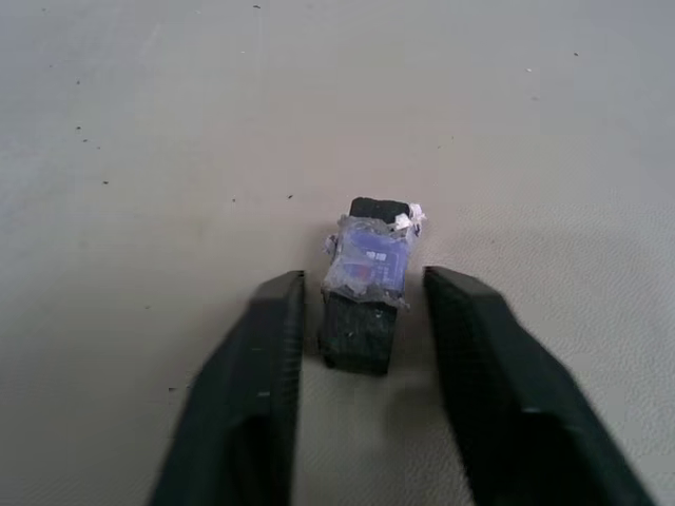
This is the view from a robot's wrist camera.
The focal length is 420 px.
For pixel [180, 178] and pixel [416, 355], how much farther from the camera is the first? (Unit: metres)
0.028

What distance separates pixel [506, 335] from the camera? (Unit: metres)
0.067

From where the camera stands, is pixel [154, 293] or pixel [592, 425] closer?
pixel [592, 425]

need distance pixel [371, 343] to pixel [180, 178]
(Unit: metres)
0.077

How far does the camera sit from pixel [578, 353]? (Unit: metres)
0.094

